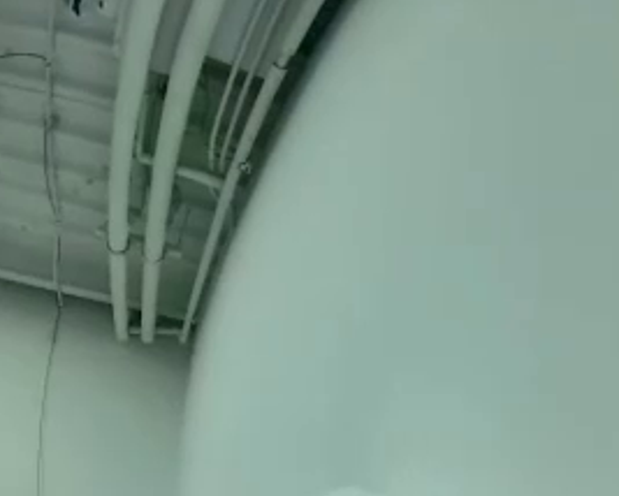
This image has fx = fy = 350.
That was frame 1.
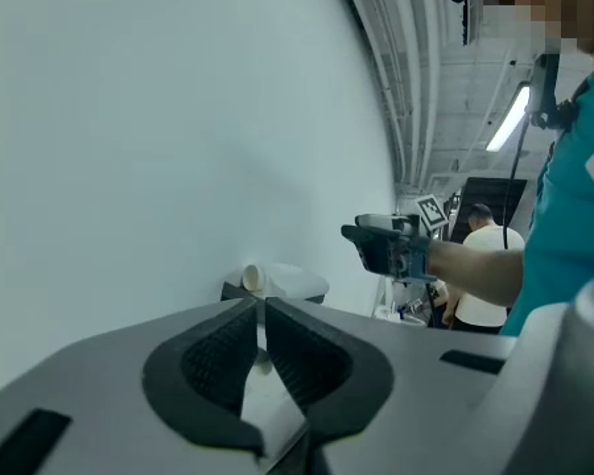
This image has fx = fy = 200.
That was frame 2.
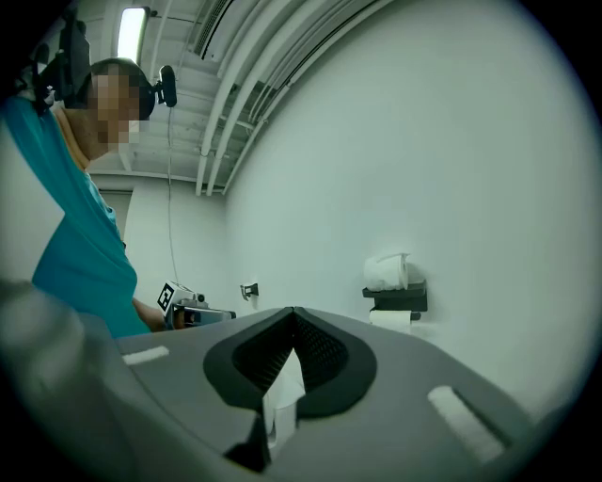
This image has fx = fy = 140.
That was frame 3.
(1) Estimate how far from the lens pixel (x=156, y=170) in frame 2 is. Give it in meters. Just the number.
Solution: 0.16
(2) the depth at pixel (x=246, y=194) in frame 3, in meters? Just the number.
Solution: 1.40
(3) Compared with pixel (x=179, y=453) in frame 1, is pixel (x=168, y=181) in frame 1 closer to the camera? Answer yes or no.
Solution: yes
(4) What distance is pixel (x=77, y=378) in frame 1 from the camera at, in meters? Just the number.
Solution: 2.03
